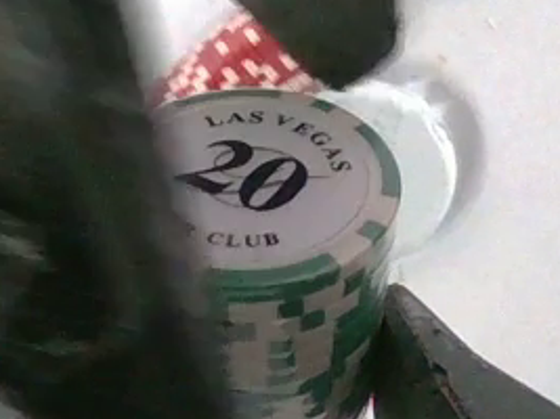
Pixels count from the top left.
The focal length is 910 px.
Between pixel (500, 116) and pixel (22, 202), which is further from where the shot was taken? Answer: pixel (500, 116)
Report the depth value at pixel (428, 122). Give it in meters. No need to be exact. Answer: 0.30
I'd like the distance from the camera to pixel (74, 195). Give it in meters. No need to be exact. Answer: 0.06
